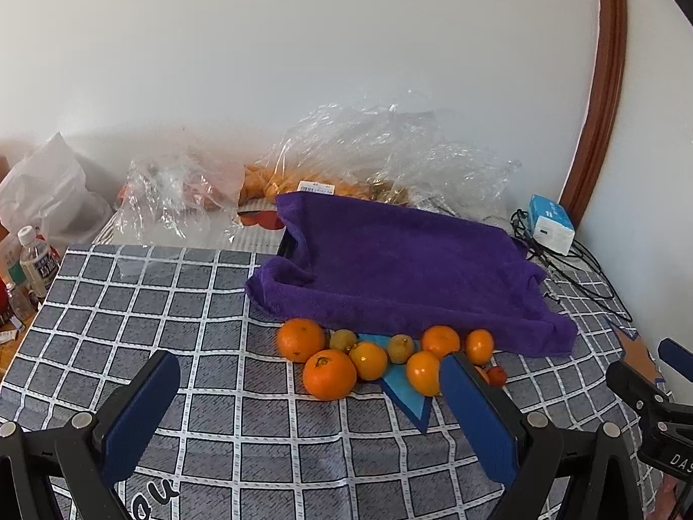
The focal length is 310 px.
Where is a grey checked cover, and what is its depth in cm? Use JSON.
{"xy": [279, 478], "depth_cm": 17.9}
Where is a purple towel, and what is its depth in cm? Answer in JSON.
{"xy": [366, 267], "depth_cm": 36.8}
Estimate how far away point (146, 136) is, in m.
0.494
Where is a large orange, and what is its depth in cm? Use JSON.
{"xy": [330, 375], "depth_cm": 22.3}
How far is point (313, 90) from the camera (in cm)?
46.7
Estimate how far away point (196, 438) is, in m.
0.195
